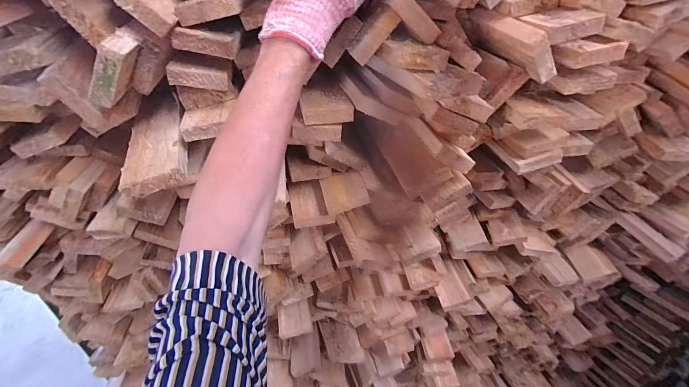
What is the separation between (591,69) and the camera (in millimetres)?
403

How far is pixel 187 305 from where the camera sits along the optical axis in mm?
198

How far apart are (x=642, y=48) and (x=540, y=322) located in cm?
69.2

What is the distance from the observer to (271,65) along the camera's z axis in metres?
0.262

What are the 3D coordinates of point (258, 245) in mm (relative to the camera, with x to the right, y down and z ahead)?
(-72, 44, 258)

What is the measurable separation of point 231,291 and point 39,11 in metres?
0.354

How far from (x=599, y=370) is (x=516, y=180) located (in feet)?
4.029

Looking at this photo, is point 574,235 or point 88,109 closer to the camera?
point 88,109

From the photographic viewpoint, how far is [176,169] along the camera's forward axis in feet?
1.030

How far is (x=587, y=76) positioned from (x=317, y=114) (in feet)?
1.160

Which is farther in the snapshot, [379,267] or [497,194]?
[497,194]

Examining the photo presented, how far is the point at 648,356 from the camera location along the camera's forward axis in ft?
3.572

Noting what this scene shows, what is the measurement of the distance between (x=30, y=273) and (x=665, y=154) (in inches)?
41.66

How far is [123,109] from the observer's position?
36.2 cm

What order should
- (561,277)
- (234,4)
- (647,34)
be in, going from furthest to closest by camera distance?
(561,277)
(647,34)
(234,4)

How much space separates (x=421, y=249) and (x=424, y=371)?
431 mm

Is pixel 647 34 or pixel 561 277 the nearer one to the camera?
pixel 647 34

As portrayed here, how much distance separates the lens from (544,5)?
378mm

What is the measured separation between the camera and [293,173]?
17.93 inches

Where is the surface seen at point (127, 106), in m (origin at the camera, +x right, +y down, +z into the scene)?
(-0.260, -0.104, 0.366)

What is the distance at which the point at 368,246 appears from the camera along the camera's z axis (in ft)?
1.446

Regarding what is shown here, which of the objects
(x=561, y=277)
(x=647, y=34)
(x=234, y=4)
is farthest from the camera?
(x=561, y=277)

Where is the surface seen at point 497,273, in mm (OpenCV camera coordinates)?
(331, 174, 660)
